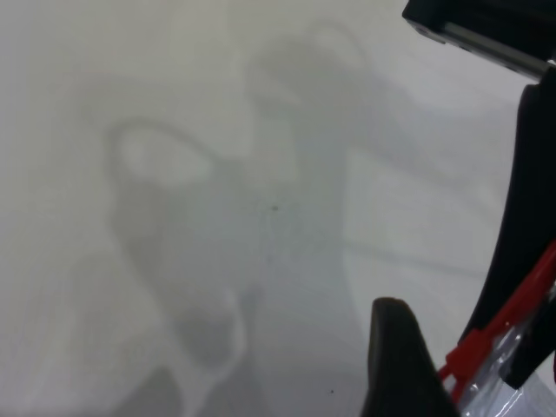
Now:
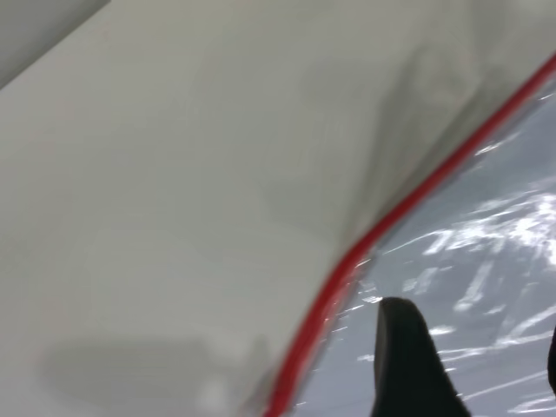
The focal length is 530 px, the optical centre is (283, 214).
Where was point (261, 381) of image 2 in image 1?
out of view
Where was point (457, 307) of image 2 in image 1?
out of view
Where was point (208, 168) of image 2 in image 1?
out of view
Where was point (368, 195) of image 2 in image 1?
out of view
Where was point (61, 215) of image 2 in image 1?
out of view
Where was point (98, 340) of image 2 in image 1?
out of view
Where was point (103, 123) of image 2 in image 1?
out of view
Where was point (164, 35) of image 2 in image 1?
out of view
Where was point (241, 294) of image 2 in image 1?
out of view
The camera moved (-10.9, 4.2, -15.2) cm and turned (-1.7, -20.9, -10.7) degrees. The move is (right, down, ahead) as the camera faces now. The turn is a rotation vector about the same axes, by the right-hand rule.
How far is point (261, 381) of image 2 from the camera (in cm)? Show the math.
In image 1: out of view, so can't triangulate
Depth ≈ 32.3 cm
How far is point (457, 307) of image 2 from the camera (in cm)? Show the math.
In image 1: out of view, so can't triangulate
Depth ≈ 36.0 cm
